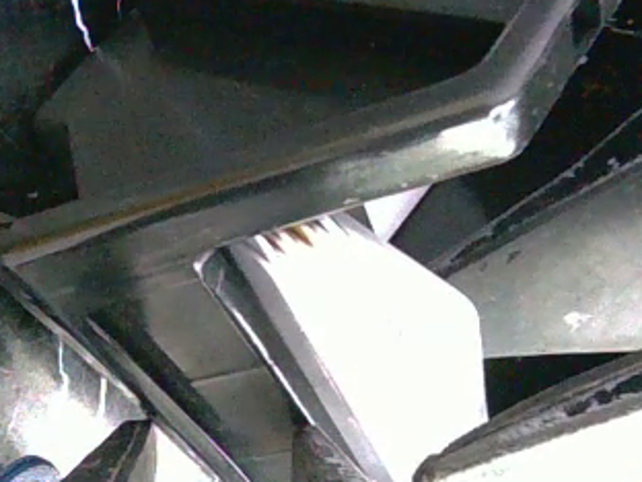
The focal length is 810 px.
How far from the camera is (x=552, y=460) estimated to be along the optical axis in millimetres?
113

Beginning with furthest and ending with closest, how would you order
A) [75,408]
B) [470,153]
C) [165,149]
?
[75,408] → [165,149] → [470,153]

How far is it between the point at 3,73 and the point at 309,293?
59mm

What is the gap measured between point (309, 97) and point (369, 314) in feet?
0.130

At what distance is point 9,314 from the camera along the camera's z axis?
13.7 centimetres

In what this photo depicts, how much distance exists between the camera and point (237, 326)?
113mm

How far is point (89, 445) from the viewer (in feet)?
0.533

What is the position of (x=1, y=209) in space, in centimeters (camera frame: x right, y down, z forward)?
(-5.3, -0.5, 13.0)

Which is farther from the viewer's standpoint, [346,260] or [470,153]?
[346,260]

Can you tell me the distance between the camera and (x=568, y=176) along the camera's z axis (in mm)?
142

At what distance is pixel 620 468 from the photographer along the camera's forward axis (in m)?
0.116

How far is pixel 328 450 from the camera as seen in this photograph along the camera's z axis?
125 mm

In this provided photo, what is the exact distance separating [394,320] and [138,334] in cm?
4.3

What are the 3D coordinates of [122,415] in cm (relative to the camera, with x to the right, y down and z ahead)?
(-4.3, 3.8, 16.8)

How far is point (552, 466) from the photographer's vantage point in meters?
0.114

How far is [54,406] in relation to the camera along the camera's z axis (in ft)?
0.495

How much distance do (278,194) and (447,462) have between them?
0.050 m

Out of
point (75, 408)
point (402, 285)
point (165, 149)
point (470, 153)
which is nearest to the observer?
point (470, 153)

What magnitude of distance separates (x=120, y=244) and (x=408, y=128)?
0.040 metres

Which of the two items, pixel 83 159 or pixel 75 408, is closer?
pixel 83 159

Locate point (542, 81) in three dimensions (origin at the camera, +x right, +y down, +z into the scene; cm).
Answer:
(2.3, -1.7, 9.1)

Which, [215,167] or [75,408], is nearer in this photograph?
[215,167]
